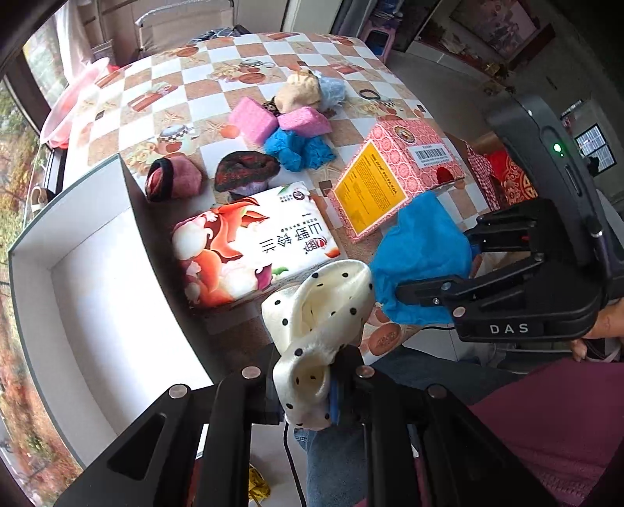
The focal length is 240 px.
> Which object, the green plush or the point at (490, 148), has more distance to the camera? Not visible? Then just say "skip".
skip
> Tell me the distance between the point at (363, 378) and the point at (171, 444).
6.5 centimetres
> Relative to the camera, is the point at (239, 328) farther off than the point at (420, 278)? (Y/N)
Y
